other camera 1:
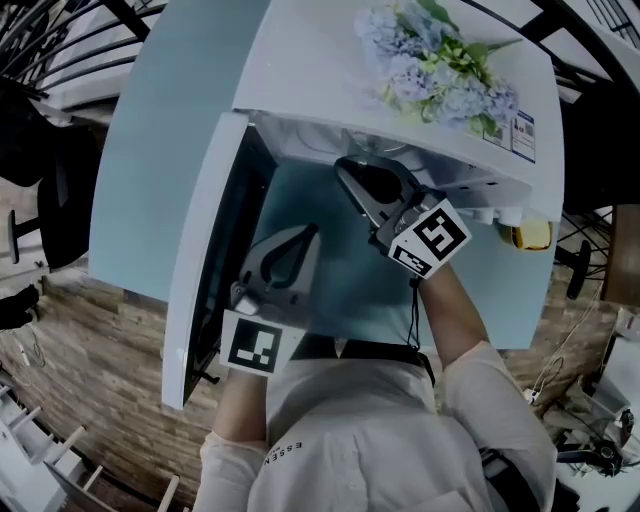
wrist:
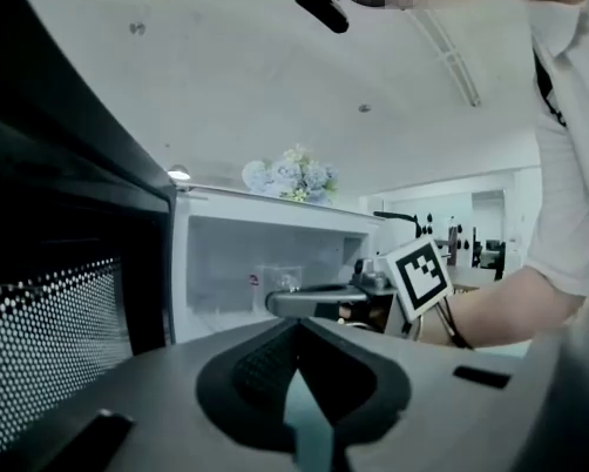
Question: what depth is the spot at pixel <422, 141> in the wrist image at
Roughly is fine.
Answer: About 2.9 m.

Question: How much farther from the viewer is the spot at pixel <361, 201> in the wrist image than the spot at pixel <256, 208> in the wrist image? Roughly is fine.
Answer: About 4.8 m.

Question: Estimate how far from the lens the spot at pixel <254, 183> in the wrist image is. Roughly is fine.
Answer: About 0.3 m.

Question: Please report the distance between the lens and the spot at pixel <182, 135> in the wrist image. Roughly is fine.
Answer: About 3.7 m.

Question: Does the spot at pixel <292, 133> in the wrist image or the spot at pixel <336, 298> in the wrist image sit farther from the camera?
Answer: The spot at pixel <292, 133> in the wrist image.

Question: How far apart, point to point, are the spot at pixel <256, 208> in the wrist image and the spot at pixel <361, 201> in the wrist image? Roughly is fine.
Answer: About 5.3 m.

